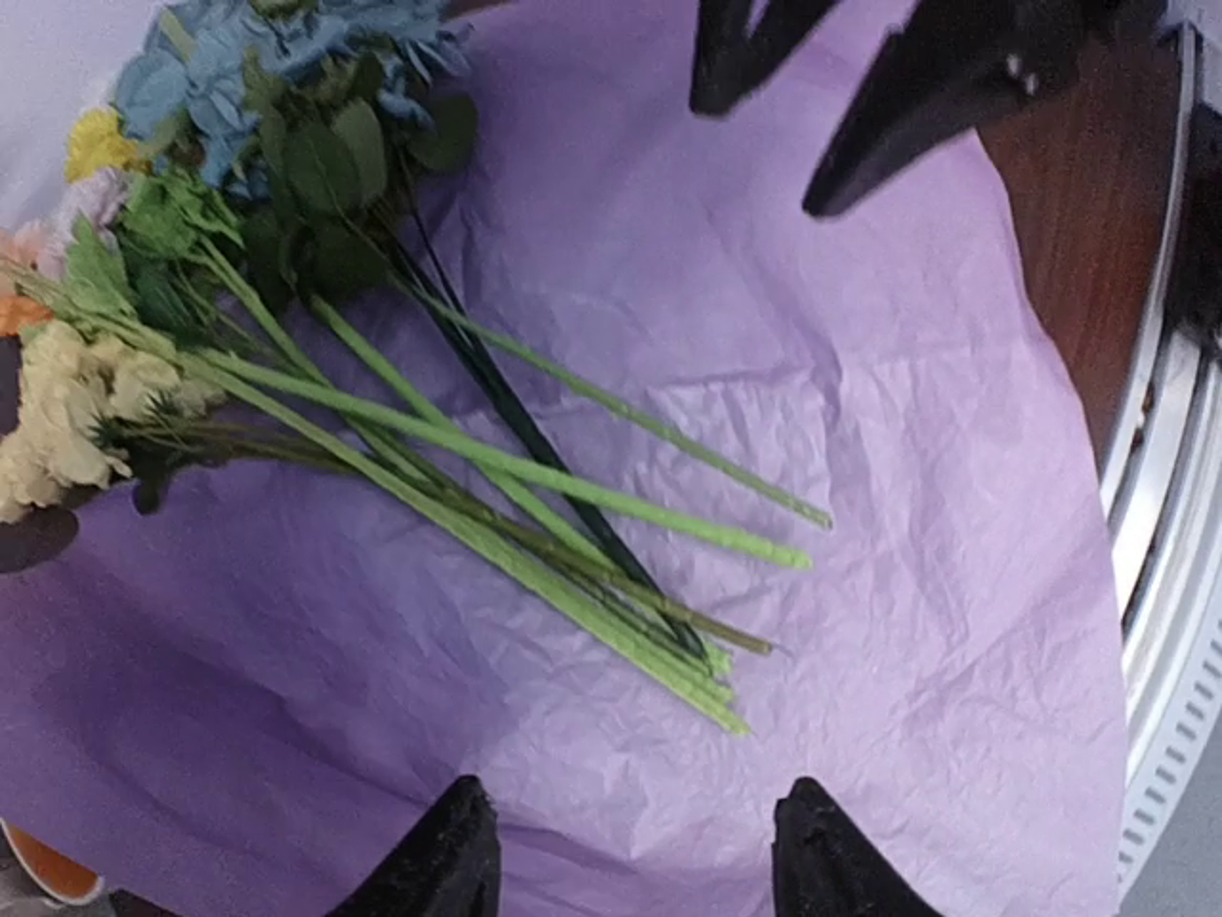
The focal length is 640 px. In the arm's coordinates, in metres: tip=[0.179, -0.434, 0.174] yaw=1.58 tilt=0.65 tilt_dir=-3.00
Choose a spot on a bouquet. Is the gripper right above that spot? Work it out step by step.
Bouquet: at (260, 153)
Going straight down, the gripper lands at: (674, 697)
Gap right in the image ≈ -0.188 m
Gap up in the image ≈ 0.236 m
Image right, in the arm's axes = (cos(yaw), sin(yaw)) = (cos(1.58), sin(1.58)) = (-0.009, 1.000)
Image up, in the arm's axes = (-sin(yaw), cos(yaw)) = (-1.000, -0.009)
Move = gap right * image right + gap up * image up = -0.188 * (-0.009, 1.000) + 0.236 * (-1.000, -0.009) = (-0.234, -0.190) m
Target = tip + move = (0.179, -0.434) + (-0.234, -0.190) = (-0.055, -0.624) m
Distance to move = sqrt((-0.234)^2 + (-0.190)^2) = 0.301 m
Lined up (within 0.02 m)? 0.301 >= 0.02, so no
